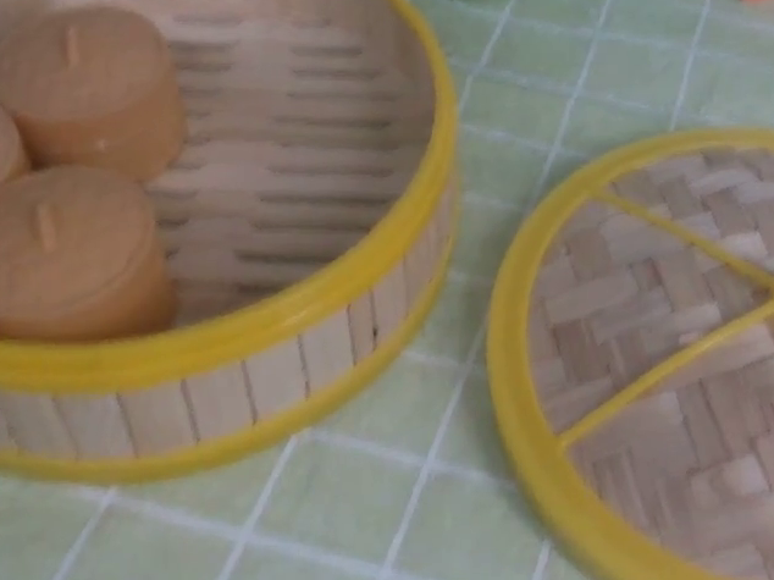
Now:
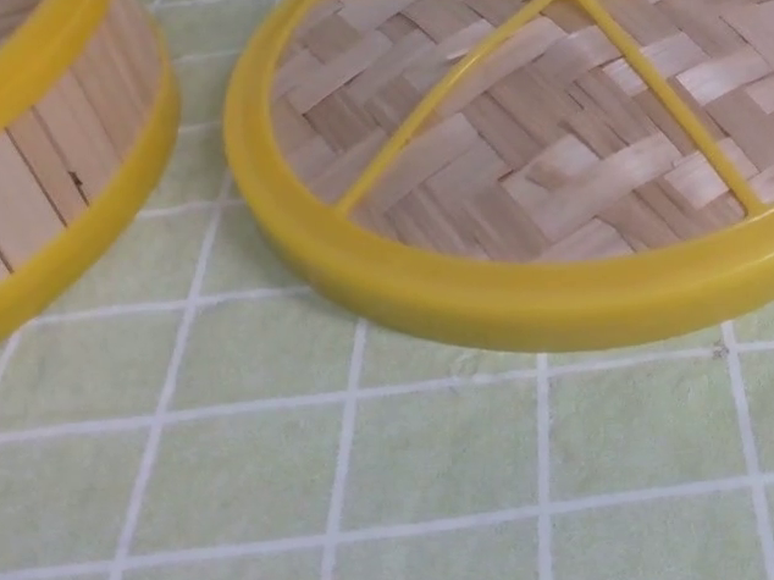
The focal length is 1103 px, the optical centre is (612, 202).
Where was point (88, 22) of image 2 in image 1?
[422, 218]
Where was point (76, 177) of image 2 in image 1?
[376, 330]
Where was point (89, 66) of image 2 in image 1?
[412, 252]
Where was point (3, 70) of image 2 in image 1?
[359, 266]
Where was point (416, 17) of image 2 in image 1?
[663, 271]
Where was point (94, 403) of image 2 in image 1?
[342, 528]
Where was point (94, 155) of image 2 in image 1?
[390, 314]
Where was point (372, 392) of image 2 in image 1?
out of view
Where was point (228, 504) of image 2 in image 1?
out of view
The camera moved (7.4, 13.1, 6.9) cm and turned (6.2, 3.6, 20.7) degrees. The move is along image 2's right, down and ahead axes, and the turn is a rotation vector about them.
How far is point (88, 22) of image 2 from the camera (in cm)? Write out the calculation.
Match in image 1: (422, 218)
Lens distortion: small
With the camera's turn undone = (422, 218) rotated by (-6.2, -3.6, -20.7) degrees = (389, 417)
Parallax in y = 417 - 22 = 395 px
Pixels from centre = 417 - 202 = 215 px
Depth = (focal length * move down - pixels from centre * move ahead) / parallax = (1103 * 13.1 - 215 * 6.9) / 395 = (14449.3 - 1483.5) / 395 = 12965.8 / 395 = 32.8 cm
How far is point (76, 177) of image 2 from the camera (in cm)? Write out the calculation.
Match in image 1: (376, 330)
Lens distortion: small
With the camera's turn undone = (376, 330) rotated by (-6.2, -3.6, -20.7) degrees = (383, 545)
Parallax in y = 545 - 177 = 368 px
Pixels from centre = 545 - 202 = 343 px
Depth = (focal length * move down - pixels from centre * move ahead) / parallax = (1103 * 13.1 - 343 * 6.9) / 368 = (14449.3 - 2366.7) / 368 = 12082.6 / 368 = 32.8 cm
